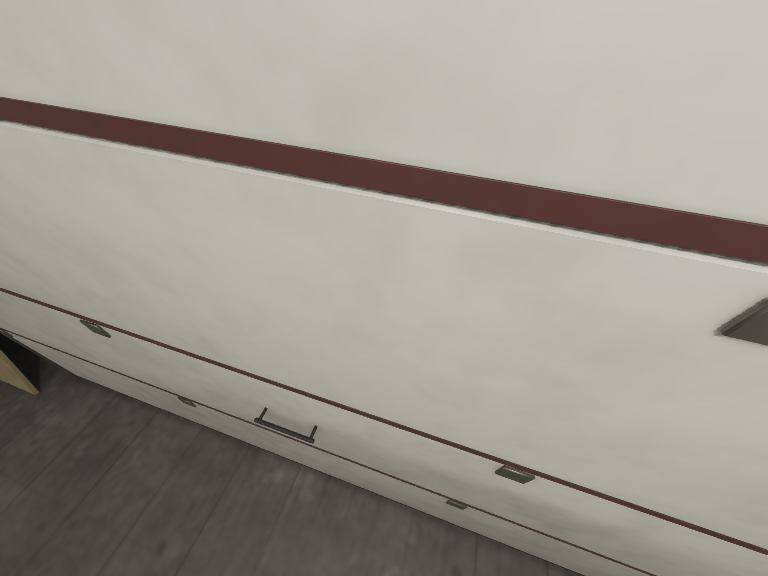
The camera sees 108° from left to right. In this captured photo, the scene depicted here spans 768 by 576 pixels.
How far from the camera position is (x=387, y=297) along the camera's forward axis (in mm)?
303

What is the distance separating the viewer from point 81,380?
1.701 meters

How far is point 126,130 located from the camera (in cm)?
24.8

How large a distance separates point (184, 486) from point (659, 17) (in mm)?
1980

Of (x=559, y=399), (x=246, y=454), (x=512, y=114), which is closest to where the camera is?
(x=512, y=114)

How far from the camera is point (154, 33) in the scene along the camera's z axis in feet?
0.610

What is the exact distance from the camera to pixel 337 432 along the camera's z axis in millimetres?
767

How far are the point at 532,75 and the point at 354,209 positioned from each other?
0.471ft

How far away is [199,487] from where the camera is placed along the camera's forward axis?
1.363 meters

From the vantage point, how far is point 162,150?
25.9 centimetres

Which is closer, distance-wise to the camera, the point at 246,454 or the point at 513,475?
the point at 513,475

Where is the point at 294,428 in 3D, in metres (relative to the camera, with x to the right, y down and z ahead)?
(-0.287, 0.451, 0.895)

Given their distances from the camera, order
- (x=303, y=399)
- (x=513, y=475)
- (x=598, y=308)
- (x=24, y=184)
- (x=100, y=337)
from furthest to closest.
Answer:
(x=100, y=337) > (x=303, y=399) > (x=513, y=475) > (x=24, y=184) > (x=598, y=308)

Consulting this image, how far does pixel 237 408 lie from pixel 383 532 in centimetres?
92.3

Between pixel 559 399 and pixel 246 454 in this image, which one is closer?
pixel 559 399

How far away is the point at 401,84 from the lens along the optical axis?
0.538ft

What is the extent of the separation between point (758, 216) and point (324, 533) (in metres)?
1.669

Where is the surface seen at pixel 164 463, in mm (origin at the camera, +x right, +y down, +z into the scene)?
(-1121, 896, 1425)

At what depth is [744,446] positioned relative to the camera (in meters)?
0.296

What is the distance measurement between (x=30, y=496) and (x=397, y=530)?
1735 mm

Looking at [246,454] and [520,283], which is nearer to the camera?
[520,283]

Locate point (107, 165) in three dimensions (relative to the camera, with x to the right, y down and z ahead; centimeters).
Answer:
(-28.8, -12.8, 29.1)

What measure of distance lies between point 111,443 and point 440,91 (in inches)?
86.17
